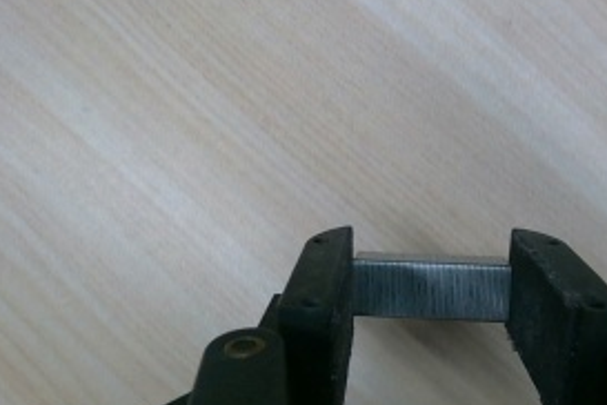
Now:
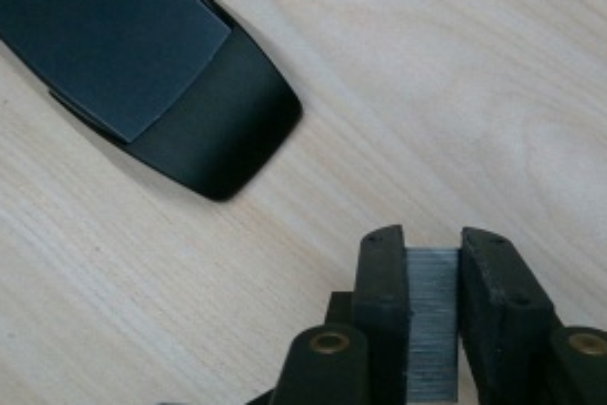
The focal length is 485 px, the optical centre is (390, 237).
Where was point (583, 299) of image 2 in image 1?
out of view
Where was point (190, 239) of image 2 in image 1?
[264, 20]
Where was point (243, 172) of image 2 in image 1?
out of view
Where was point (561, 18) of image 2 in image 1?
out of view
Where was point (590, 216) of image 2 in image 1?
out of view
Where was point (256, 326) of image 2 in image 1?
[332, 107]
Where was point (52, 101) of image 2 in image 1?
out of view
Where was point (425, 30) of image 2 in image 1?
out of view
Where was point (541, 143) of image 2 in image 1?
out of view
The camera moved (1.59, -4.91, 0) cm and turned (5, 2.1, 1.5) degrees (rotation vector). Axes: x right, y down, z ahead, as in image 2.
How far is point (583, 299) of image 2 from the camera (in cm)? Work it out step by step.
Same point in image 1: out of view, so can't triangulate
Depth by eye ≈ 13.7 cm
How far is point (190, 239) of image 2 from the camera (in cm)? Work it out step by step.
Same point in image 1: (264, 20)
Lens distortion: small
With the camera's turn undone = (264, 20) rotated by (-5, -2.1, -1.5) degrees = (244, 71)
Disparity in y = 71 - 239 = -168 px
Pixels from centre = 71 - 237 = -166 px
Depth = (focal length · move down - pixels from centre · move ahead) / disparity = (485 · (-4.91) - (-166) · 0) / (-168) = (-2381.35 - 0) / (-168) = -2381.35 / (-168) = 14.2 cm
